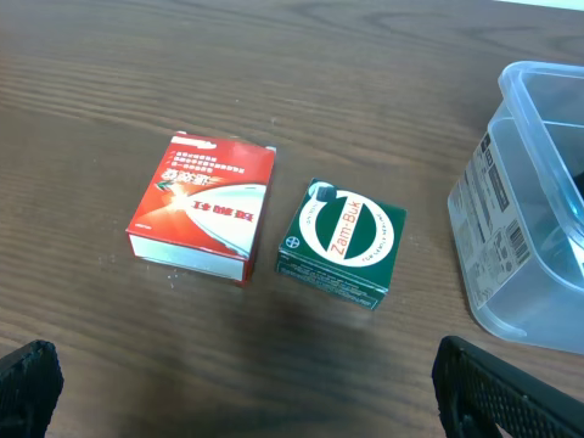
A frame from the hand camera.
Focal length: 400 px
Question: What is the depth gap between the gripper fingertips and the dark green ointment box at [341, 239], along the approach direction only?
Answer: Around 128 mm forward.

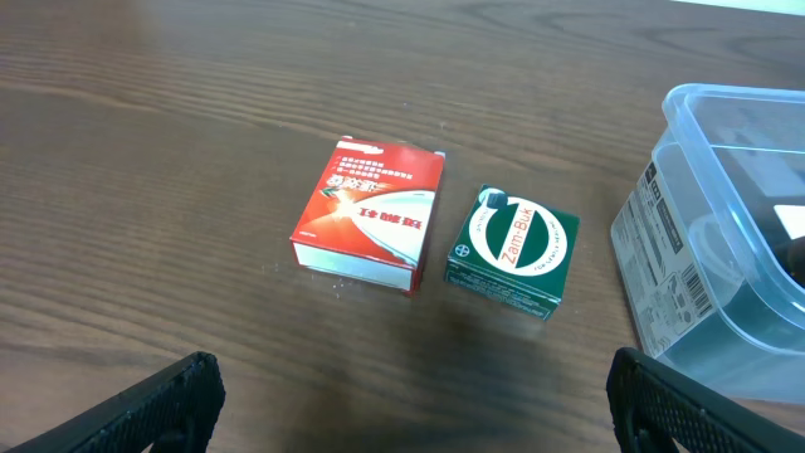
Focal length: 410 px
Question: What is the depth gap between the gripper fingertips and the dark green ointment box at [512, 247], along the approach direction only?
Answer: Around 128 mm forward.

